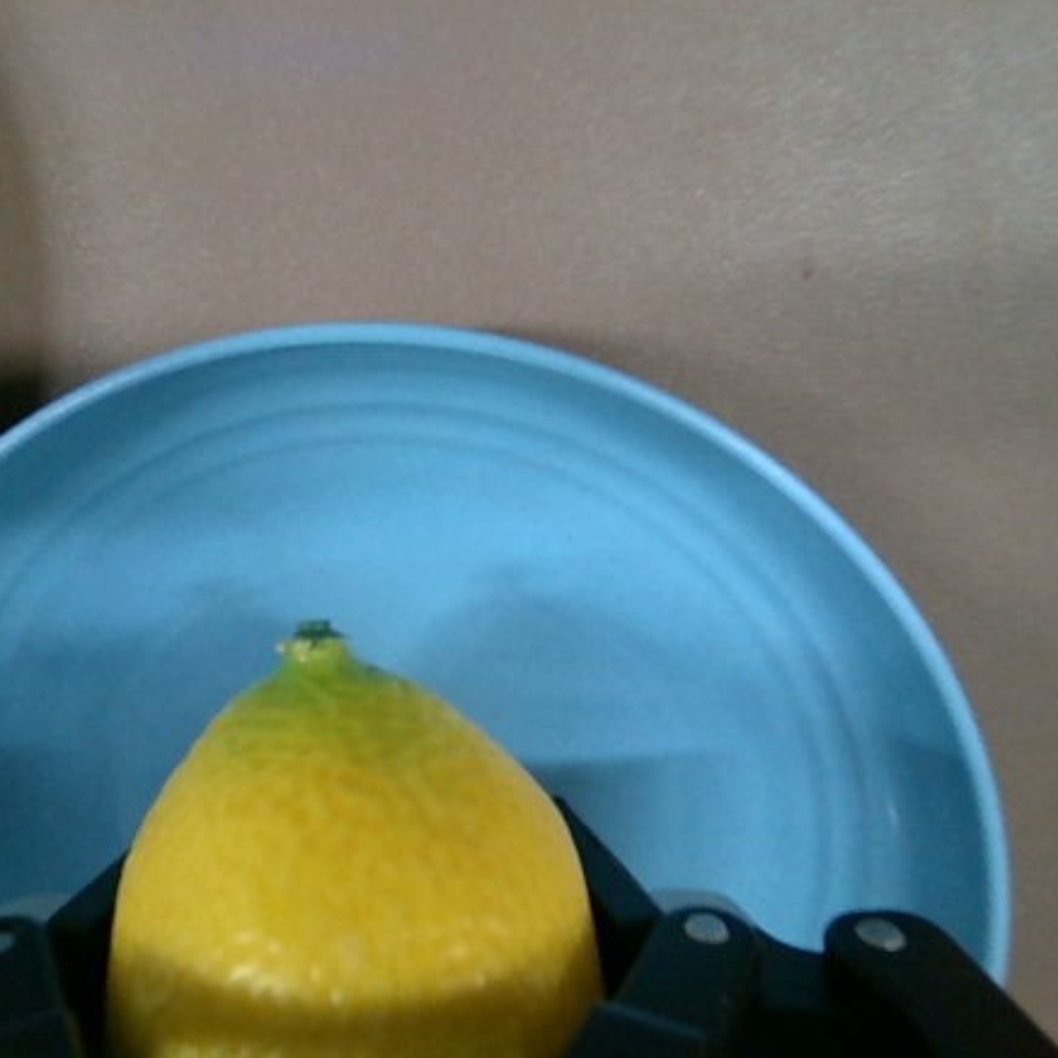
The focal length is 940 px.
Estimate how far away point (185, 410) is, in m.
0.15
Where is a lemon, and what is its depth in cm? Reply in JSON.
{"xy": [352, 882], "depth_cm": 9.4}
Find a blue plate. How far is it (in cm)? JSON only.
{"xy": [529, 531], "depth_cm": 15.5}
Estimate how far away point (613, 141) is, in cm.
15.1
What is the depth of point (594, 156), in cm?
15.2
